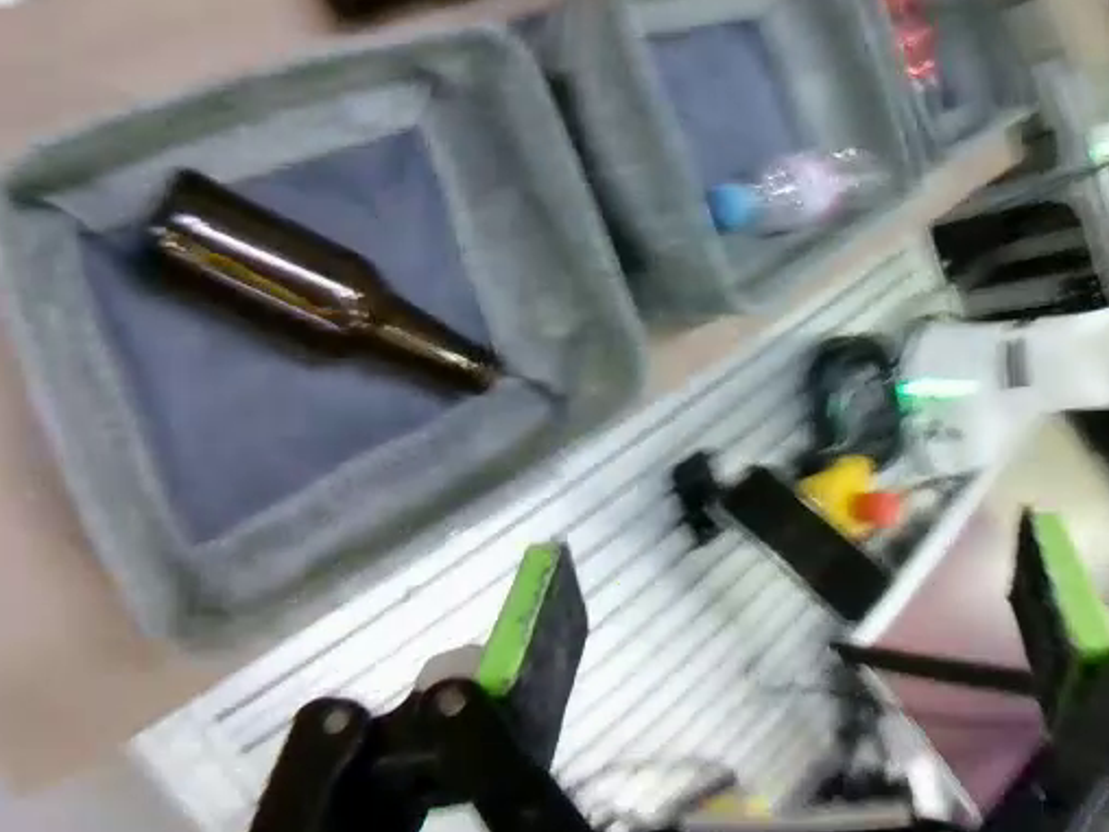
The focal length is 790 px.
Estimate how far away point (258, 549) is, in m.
0.35
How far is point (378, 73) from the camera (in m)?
0.39
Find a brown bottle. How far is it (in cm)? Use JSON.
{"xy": [215, 234], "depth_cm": 31.4}
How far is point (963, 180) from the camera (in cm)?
85.2
